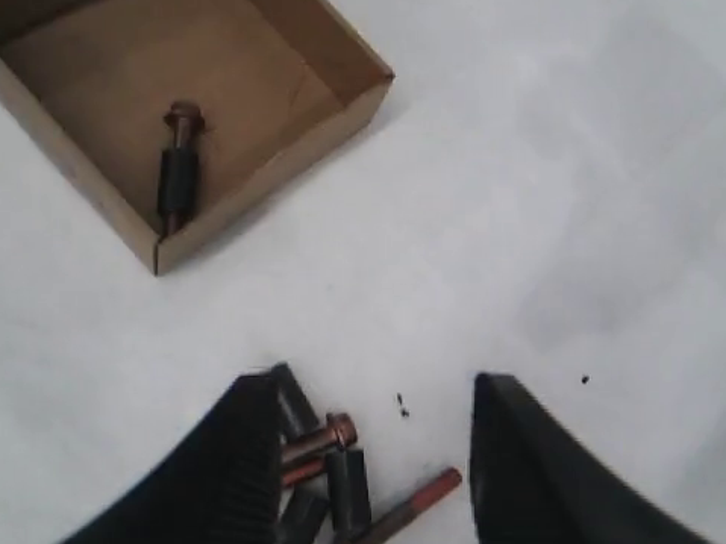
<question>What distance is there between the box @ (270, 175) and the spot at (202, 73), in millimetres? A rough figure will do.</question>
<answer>83 millimeters</answer>
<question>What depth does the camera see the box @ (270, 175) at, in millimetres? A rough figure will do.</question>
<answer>352 millimeters</answer>
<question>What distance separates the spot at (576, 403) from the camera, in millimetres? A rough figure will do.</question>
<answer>395 millimeters</answer>
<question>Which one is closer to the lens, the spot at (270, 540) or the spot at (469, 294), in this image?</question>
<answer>The spot at (270, 540)</answer>
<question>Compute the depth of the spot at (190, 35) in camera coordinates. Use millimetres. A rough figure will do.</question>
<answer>397 millimeters</answer>
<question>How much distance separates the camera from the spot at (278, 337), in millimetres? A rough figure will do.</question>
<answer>364 millimeters</answer>
